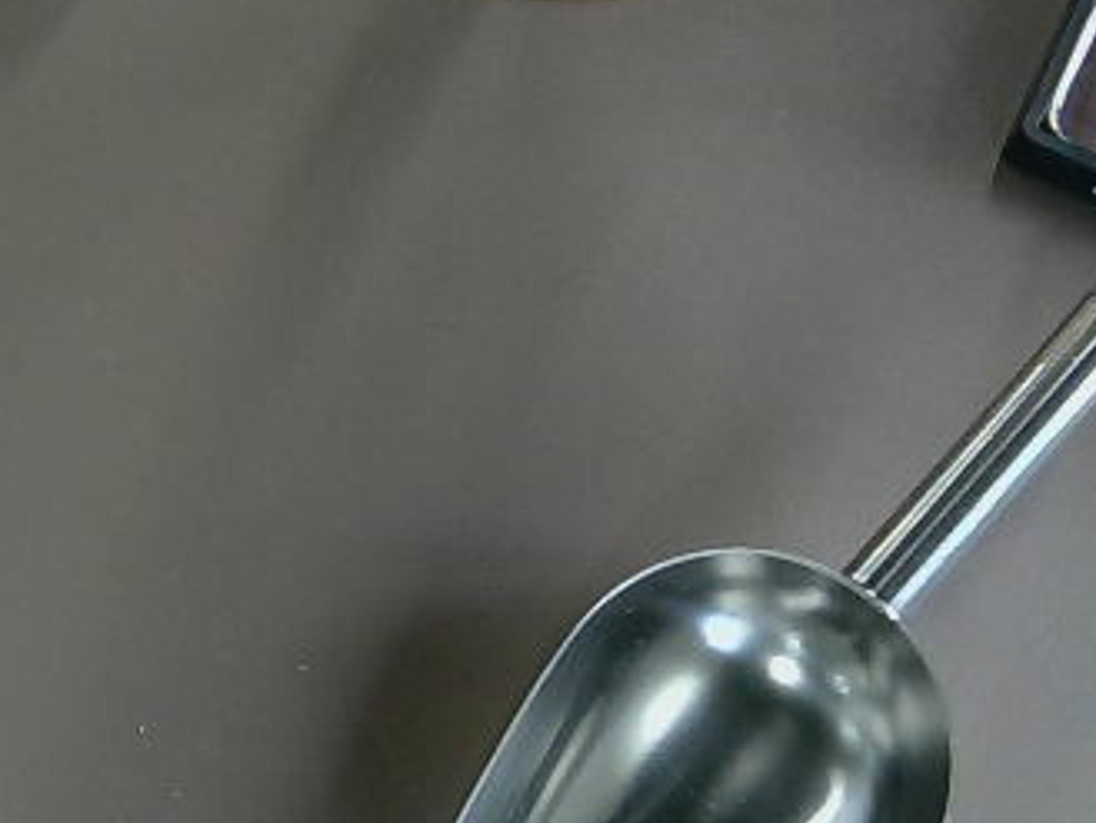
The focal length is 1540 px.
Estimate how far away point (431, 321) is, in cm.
41.7
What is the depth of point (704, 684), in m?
0.378
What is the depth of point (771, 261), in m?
0.422
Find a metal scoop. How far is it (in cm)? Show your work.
Pixel: (711, 798)
Endpoints: (682, 557), (941, 816)
Size in the image = √((941 − 682)² + (816 − 557)²) = 366 px
Real size ≈ 8.3 cm
Depth = focal length × real size / size in the image = 1540 × 8.3 / 366 = 34.9 cm
